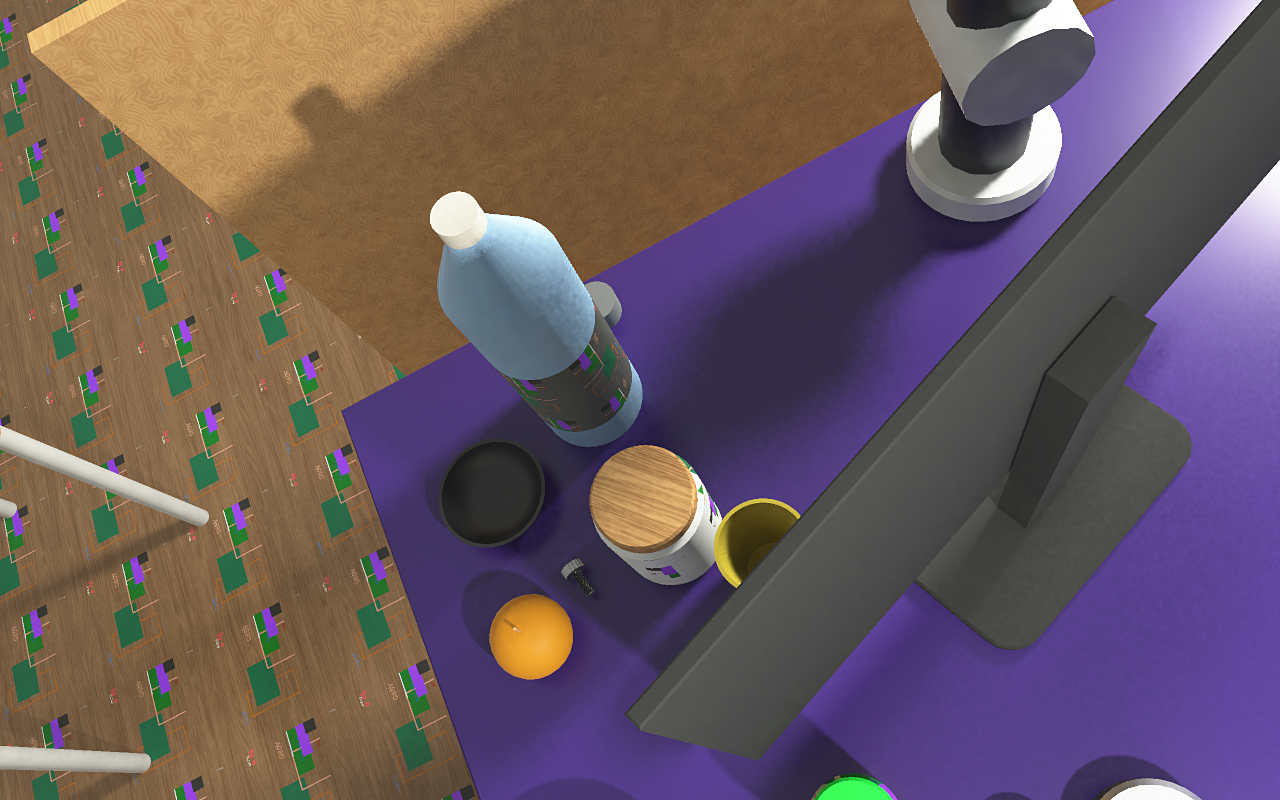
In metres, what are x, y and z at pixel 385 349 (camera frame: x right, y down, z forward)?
(-0.301, -0.060, 1.218)

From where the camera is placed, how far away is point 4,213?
6.667 feet

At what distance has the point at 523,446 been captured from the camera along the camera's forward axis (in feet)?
2.826

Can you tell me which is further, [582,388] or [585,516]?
[585,516]

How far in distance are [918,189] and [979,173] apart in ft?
0.173

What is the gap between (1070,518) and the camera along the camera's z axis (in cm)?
75.9

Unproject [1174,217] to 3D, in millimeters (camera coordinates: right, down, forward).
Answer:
(274, -93, 528)

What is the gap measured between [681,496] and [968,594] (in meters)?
0.229

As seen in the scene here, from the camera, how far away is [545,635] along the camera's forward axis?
77.1cm

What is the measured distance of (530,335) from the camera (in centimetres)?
67.2

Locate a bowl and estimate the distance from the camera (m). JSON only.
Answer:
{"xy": [491, 493], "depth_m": 0.876}

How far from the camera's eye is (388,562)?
1585 millimetres

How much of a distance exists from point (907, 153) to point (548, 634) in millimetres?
493

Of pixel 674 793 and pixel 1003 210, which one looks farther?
pixel 1003 210

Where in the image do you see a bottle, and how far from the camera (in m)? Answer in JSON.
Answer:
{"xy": [534, 321], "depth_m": 0.661}

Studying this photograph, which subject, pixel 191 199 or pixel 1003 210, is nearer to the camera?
pixel 1003 210

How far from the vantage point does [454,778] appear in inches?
56.98

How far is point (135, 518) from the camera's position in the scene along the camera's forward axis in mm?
1716

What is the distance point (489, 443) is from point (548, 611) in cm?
16.3
